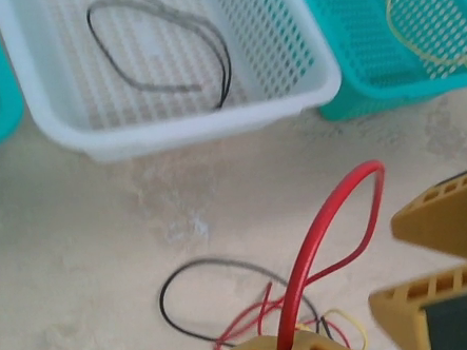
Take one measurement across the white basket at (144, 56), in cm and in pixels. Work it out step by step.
True span ≈ 26.6 cm
Opposite edges: (11, 56), (332, 56)
Apparent span = 332 - 11 = 321 px
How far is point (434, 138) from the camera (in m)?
0.565
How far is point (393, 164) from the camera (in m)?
0.517
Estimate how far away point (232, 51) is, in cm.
48.4
